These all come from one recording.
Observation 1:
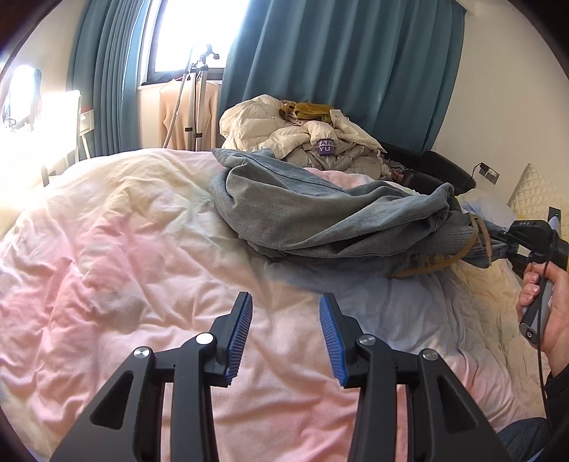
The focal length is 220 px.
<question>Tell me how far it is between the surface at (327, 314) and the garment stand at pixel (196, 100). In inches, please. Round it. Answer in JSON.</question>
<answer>{"result_in": 50}</answer>
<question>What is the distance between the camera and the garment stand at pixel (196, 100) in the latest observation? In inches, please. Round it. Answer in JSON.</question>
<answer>{"result_in": 37}</answer>
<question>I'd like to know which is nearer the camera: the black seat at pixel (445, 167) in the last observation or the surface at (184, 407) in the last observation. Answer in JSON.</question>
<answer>{"result": "surface at (184, 407) in the last observation"}</answer>
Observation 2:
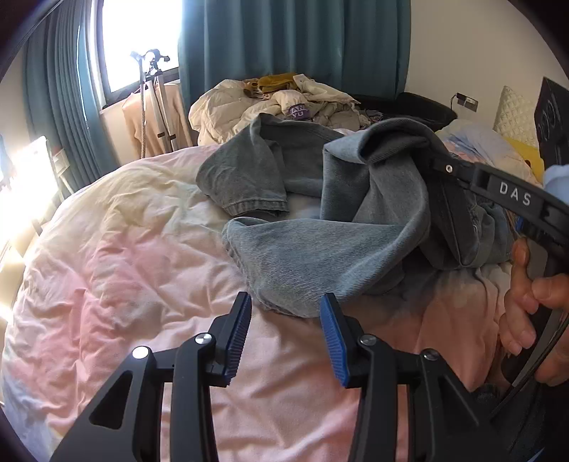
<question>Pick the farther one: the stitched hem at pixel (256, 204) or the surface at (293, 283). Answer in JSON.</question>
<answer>{"result": "stitched hem at pixel (256, 204)"}</answer>
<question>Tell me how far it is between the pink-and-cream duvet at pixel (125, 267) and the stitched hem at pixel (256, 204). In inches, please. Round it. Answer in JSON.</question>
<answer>{"result_in": 8}</answer>
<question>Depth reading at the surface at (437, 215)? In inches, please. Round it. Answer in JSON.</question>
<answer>{"result_in": 6}</answer>
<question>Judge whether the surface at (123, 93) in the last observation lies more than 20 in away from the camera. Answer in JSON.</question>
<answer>{"result": true}</answer>
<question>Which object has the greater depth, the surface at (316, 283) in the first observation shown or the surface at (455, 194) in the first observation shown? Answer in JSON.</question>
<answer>{"result": "surface at (455, 194) in the first observation shown"}</answer>
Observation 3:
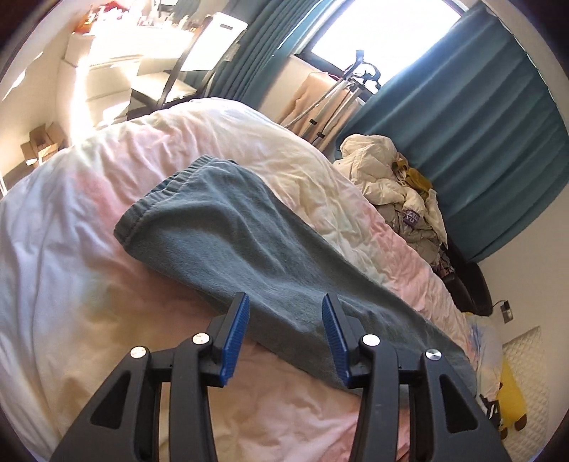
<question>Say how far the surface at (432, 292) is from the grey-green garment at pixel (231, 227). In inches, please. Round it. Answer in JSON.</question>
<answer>{"result_in": 27}</answer>
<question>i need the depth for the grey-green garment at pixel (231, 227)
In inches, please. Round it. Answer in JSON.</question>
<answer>{"result_in": 9}</answer>
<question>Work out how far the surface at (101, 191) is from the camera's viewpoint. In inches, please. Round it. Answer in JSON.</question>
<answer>{"result_in": 8}</answer>
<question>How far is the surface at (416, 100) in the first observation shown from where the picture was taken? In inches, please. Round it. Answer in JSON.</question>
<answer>{"result_in": 47}</answer>
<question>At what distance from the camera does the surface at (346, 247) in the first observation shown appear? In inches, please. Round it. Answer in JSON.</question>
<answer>{"result_in": 11}</answer>
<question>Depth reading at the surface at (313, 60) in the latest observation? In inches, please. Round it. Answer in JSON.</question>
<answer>{"result_in": 47}</answer>
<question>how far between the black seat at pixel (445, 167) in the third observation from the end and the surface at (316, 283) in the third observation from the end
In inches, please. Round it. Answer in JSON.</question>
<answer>{"result_in": 66}</answer>
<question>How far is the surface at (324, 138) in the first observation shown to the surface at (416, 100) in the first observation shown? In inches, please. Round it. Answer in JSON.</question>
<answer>{"result_in": 44}</answer>
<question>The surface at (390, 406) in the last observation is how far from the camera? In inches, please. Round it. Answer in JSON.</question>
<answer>{"result_in": 2}</answer>
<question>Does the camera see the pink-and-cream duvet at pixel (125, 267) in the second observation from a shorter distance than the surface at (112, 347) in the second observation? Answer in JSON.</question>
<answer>{"result": false}</answer>
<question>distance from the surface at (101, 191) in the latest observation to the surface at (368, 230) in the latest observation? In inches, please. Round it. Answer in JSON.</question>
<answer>{"result_in": 22}</answer>
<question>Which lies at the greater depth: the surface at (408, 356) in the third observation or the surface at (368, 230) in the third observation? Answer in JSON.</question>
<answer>{"result": "surface at (368, 230) in the third observation"}</answer>
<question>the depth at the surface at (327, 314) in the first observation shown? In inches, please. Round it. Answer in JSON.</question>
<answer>{"result_in": 4}</answer>
